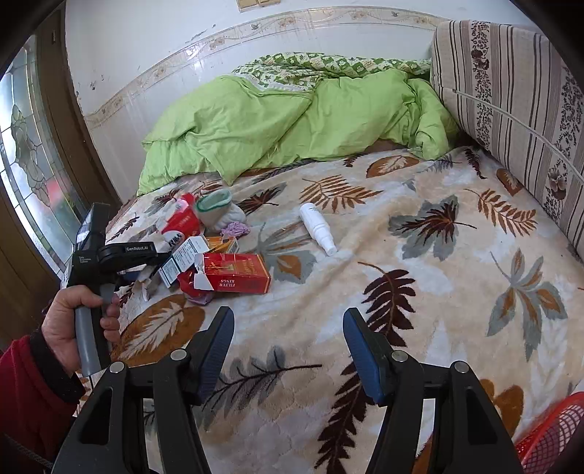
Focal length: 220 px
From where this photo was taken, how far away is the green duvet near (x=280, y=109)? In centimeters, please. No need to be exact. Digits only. 53
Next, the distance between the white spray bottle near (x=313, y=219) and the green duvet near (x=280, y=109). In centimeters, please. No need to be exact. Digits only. 42
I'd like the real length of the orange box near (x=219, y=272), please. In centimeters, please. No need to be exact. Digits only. 8
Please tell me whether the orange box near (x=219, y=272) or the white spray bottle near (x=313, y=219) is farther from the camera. white spray bottle
